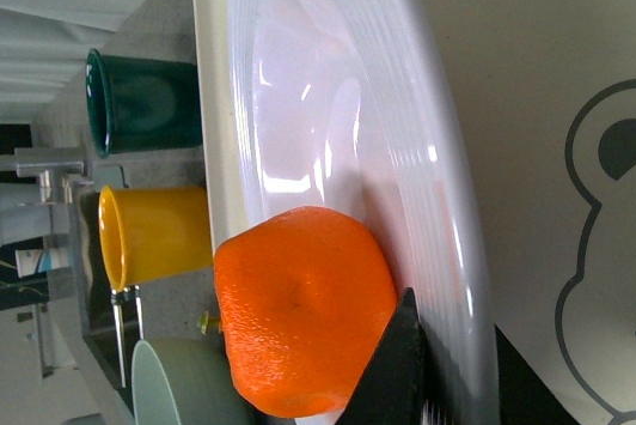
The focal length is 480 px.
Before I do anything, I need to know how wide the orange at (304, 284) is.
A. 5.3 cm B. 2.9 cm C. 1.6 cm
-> A
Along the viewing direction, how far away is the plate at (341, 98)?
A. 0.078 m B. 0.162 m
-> B
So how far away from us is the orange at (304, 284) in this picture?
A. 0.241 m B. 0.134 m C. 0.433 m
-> B
